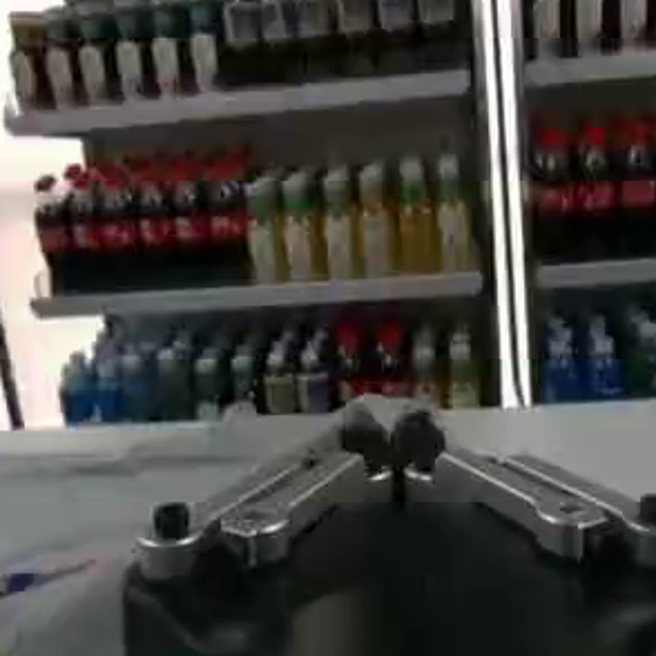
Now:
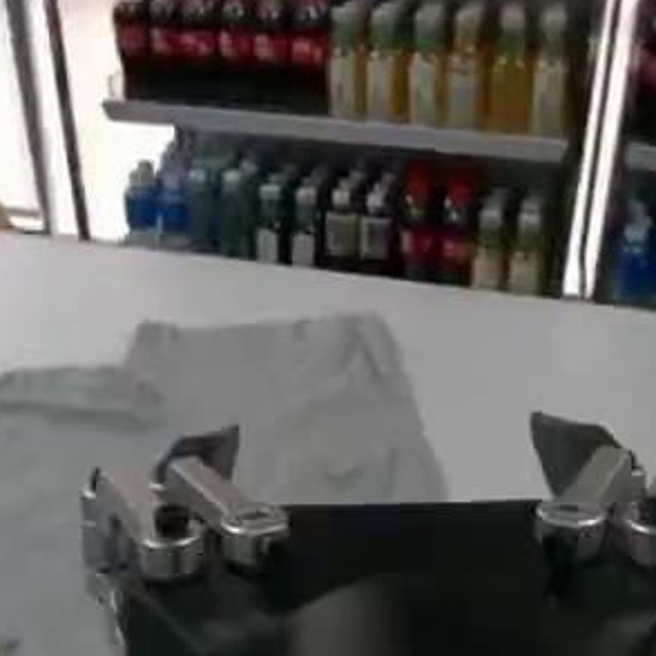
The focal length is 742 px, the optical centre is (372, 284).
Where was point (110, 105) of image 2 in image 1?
[38, 304]
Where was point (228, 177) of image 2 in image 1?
[162, 356]
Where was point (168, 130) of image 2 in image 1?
[97, 320]
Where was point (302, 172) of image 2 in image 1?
[235, 341]
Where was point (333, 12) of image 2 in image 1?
[246, 188]
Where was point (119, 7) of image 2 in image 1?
[40, 211]
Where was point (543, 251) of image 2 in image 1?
[478, 379]
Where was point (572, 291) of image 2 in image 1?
[511, 406]
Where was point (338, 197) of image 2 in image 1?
[273, 359]
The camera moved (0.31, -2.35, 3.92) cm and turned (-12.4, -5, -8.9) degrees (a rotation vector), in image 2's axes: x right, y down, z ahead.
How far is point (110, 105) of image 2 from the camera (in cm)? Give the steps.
Same point in image 1: (38, 304)
Lens distortion: small
Corrected for the turn = (38, 304) rotated by (12.4, 5, 8.9) degrees = (119, 97)
Disparity in x = 119 − 110 = 9 px, too small to triangulate
Depth by eye ≈ 144.3 cm
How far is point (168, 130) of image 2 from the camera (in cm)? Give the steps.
Same point in image 1: (97, 320)
Lens distortion: small
Corrected for the turn = (97, 320) rotated by (12.4, 5, 8.9) degrees = (174, 122)
Disparity in y = 122 − 130 = -8 px, too small to triangulate
Depth by eye ≈ 210.9 cm
